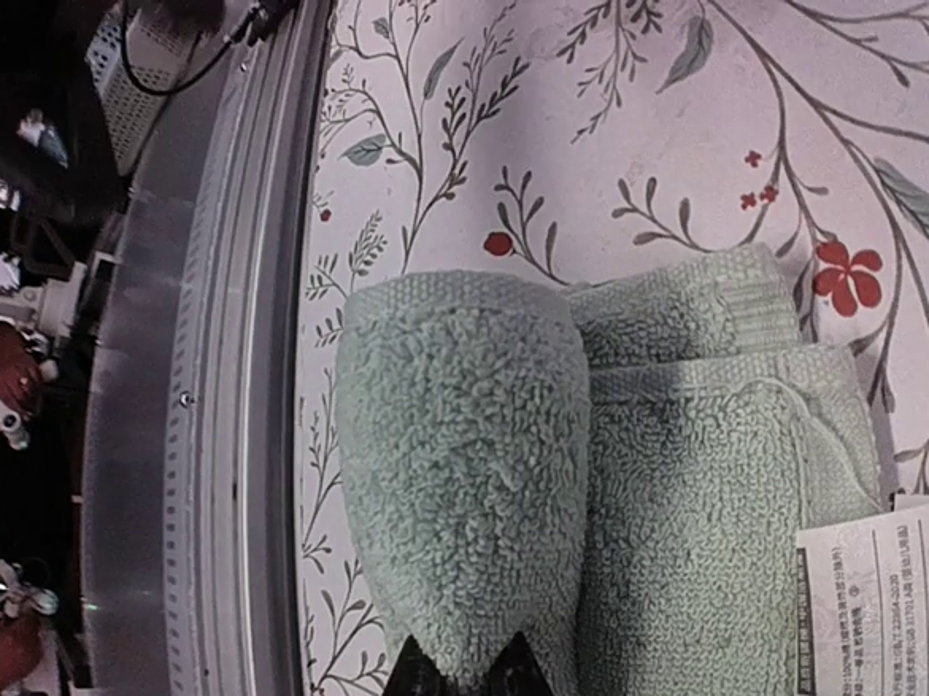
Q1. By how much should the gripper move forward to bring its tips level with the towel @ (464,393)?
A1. 12 mm

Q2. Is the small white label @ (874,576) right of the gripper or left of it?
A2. right

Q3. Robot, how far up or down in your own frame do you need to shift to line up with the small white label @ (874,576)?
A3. up 28 mm

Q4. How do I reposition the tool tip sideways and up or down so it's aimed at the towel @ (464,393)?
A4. left 1 mm, then up 50 mm

